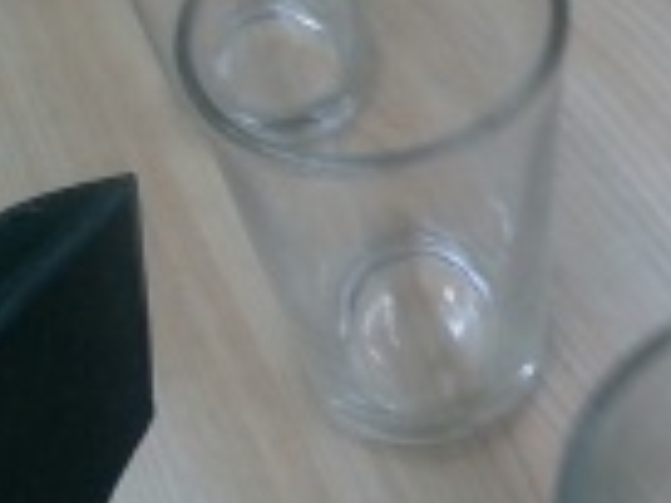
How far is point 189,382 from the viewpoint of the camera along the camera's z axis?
26.6 centimetres

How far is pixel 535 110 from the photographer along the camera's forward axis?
0.527 feet

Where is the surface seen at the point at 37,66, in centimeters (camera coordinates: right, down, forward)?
(-8.9, -5.6, 33.4)

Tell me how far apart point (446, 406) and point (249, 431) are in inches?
2.00

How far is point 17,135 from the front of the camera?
31.9 cm

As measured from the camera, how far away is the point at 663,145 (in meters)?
0.282

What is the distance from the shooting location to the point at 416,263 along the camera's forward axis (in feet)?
0.597

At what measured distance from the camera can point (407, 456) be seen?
9.67 inches

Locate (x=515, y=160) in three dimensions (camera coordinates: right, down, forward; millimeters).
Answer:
(29, -14, 167)

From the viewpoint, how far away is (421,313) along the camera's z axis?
7.71 inches

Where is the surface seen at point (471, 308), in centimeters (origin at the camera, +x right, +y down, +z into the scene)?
(2.6, 1.0, 19.8)

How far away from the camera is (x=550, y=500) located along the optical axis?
234 mm

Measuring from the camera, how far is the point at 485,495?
23.7 centimetres
